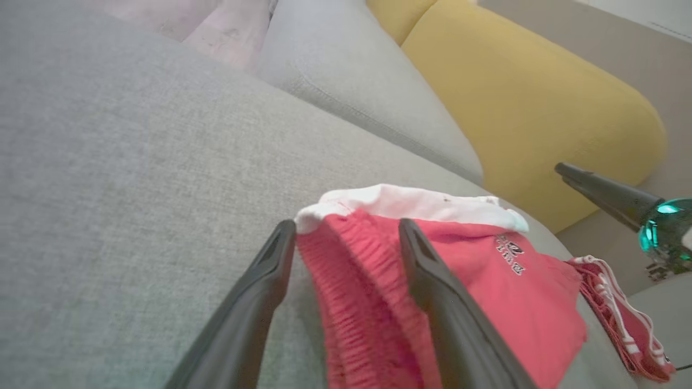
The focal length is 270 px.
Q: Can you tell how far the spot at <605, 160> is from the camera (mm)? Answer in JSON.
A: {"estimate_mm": 567}
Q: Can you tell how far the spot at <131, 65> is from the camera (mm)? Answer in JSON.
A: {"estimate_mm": 165}
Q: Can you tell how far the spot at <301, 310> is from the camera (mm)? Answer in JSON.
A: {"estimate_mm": 118}
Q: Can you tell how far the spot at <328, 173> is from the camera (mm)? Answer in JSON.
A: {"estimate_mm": 197}
